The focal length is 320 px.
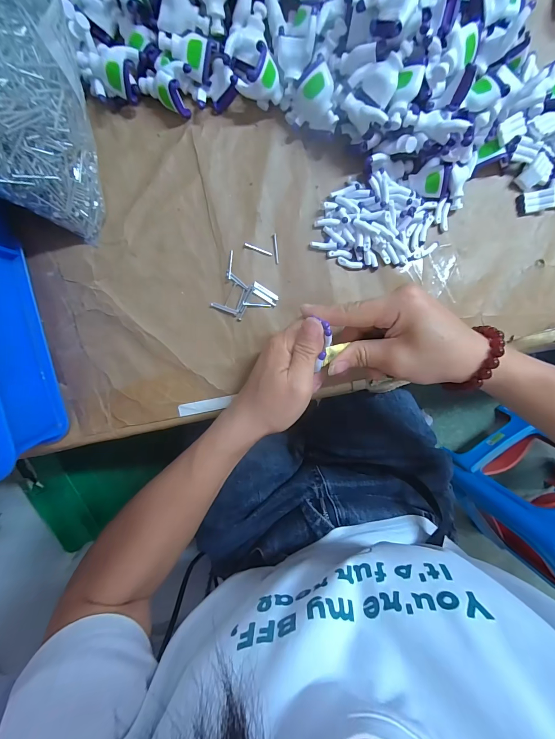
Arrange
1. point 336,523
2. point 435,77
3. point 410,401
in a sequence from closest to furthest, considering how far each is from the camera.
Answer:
1. point 435,77
2. point 336,523
3. point 410,401

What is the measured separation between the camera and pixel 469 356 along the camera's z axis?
0.207 meters

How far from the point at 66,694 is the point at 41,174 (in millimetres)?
327

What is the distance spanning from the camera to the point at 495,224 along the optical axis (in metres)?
0.292

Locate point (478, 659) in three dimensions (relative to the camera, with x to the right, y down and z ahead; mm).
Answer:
(100, 145, 160)

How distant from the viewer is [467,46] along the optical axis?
23.0 centimetres

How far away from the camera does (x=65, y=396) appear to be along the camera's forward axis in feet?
0.965

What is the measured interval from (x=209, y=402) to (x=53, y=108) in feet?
0.761

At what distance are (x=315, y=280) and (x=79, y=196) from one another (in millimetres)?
198

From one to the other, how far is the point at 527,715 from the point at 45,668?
0.265 meters

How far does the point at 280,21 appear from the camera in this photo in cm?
25.0

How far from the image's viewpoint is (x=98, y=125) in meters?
0.276

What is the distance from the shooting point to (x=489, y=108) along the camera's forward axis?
247 mm

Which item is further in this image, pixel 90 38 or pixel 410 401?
pixel 410 401

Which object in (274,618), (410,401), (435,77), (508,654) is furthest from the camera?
(410,401)

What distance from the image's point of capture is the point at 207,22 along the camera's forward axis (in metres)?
0.244

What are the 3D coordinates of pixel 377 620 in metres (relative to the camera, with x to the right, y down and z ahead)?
(0.062, 0.154, 0.196)

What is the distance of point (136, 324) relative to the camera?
0.289 m

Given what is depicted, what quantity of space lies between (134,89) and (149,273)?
5.75 inches

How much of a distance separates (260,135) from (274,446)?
31.3cm

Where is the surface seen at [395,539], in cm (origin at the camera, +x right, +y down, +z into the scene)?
(12.0, 17.3, 32.4)

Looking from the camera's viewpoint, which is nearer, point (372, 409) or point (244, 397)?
point (244, 397)

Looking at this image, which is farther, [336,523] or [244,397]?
[336,523]
